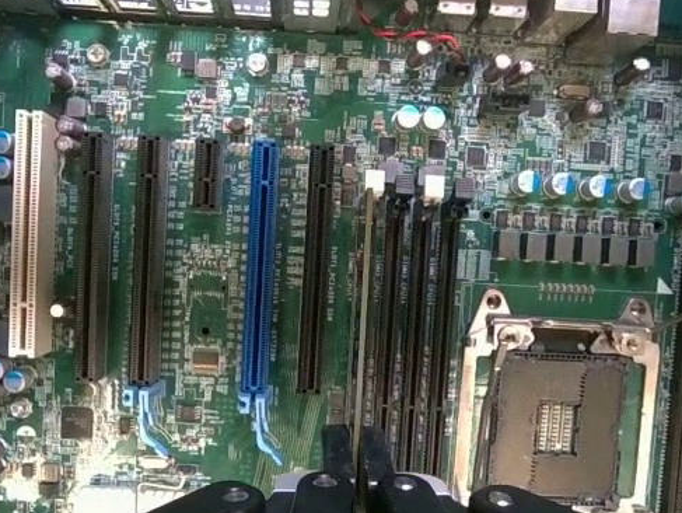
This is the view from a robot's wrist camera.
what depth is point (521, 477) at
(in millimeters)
about 210mm
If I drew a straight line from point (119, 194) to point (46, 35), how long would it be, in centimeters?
about 6.3cm
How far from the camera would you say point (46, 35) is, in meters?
about 0.197m
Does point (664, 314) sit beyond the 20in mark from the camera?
no
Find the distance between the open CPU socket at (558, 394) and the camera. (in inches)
about 8.3in
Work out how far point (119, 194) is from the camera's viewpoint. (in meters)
about 0.199m
